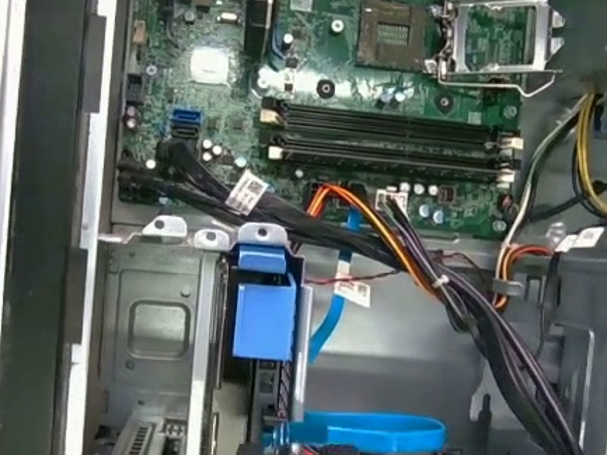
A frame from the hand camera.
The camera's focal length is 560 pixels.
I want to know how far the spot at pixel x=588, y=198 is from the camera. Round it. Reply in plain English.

Approximately 34 centimetres.

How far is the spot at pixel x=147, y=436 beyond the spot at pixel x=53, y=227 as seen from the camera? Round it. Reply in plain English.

The spot at pixel x=147, y=436 sits 14 centimetres further back.

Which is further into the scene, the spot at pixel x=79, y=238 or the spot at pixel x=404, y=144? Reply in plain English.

The more distant is the spot at pixel x=404, y=144.

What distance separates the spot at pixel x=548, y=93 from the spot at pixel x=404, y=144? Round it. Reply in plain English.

Close to 10 centimetres.

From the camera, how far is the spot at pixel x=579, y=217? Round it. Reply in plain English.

It's 38 centimetres away.

